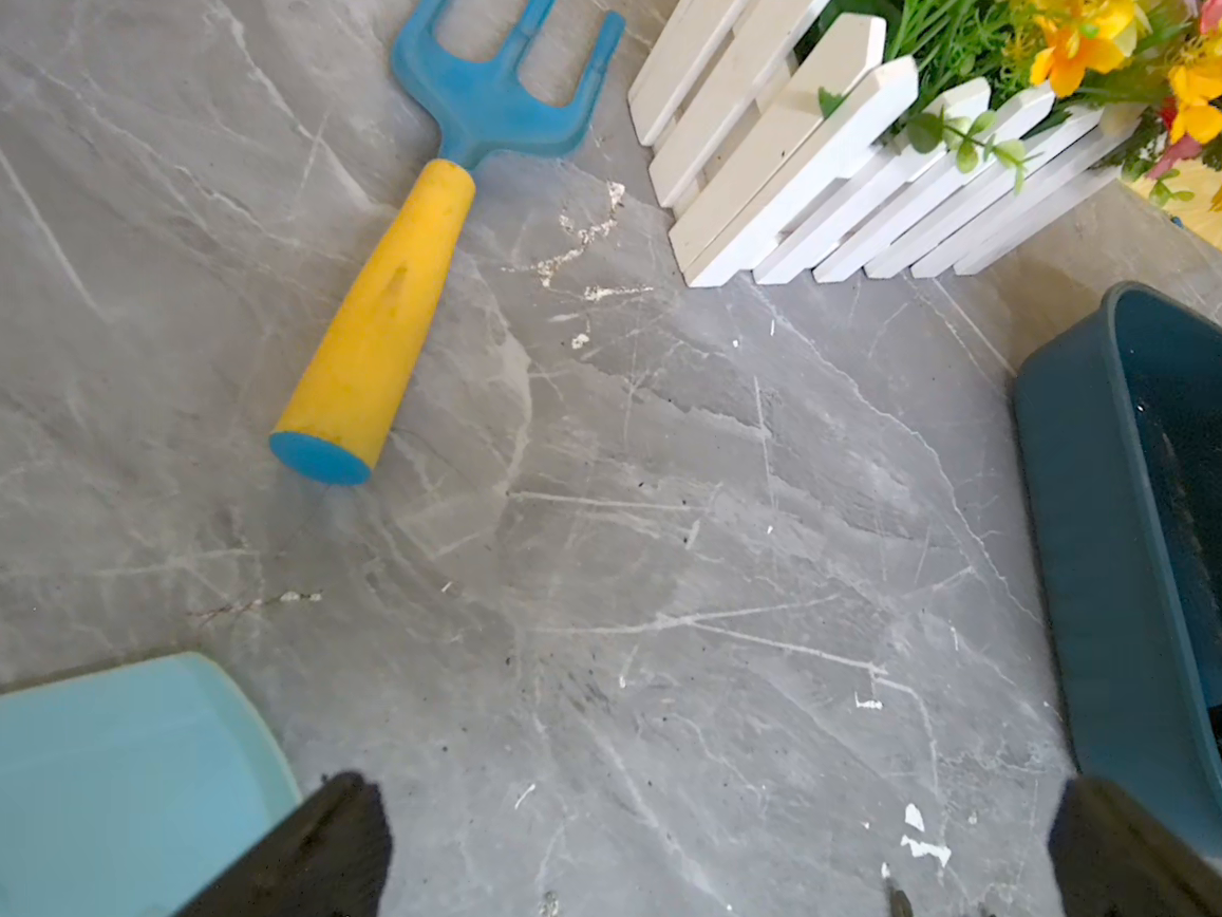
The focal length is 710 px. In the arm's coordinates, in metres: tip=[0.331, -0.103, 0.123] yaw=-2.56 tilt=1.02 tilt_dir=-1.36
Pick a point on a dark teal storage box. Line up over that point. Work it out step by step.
Dark teal storage box: pixel (1143, 620)
Going straight down, the gripper lands at: (480, 798)
Error right in the image ≈ 0.239 m
Error up in the image ≈ 0.057 m
Image right, in the arm's axes = (cos(yaw), sin(yaw)) = (cos(-2.56), sin(-2.56)) = (-0.836, -0.549)
Image up, in the arm's axes = (-sin(yaw), cos(yaw)) = (0.549, -0.836)
Move = error right · image right + error up · image up = 0.239 · (-0.836, -0.549) + 0.057 · (0.549, -0.836) = (-0.169, -0.179) m
New position = tip + move = (0.331, -0.103) + (-0.169, -0.179) = (0.162, -0.282) m
Distance to move = √((-0.169)² + (-0.179)²) = 0.246 m
Lined up before moving (within 0.02 m)? 0.246 ≥ 0.02, so no
